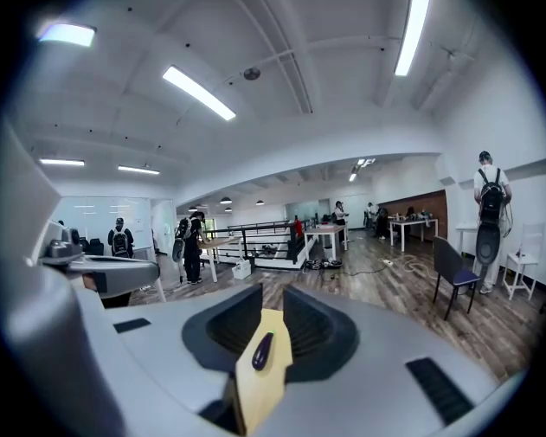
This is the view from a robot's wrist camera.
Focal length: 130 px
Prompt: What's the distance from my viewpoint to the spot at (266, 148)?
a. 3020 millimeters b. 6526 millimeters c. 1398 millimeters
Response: a.

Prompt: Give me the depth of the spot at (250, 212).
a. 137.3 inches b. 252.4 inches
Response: b.

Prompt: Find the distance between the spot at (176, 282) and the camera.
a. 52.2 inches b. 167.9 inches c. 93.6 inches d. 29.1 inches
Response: c.

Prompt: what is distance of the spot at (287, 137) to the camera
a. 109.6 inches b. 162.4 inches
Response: a.

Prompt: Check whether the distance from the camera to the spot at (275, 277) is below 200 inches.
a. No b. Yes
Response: b.

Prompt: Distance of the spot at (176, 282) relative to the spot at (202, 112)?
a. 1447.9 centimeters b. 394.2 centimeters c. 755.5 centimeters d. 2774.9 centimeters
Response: b.

